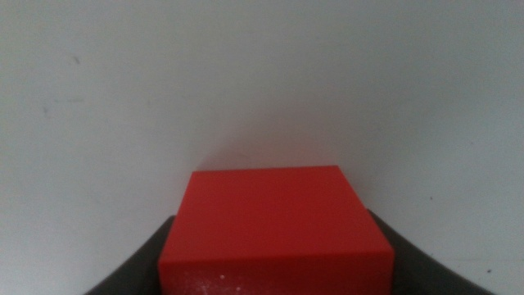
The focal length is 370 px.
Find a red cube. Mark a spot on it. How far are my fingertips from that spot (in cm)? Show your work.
Where the fingertips would meet: at (274, 244), depth ≈ 11.9 cm
Red cube: at (275, 233), depth ≈ 9.2 cm
Forward = object depth − fingertip depth = 9.2 − 11.9 = -2.7 cm
Right of the fingertips ≈ -0.1 cm
Down from the fingertips ≈ -1.0 cm
Distance = √(forward² + right² + down²) = √((-2.7)² + (-0.1)² + (-1.0)²) = 2.9 cm
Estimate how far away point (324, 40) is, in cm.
11.5
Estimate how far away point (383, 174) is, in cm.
12.9
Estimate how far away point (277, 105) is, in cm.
12.0
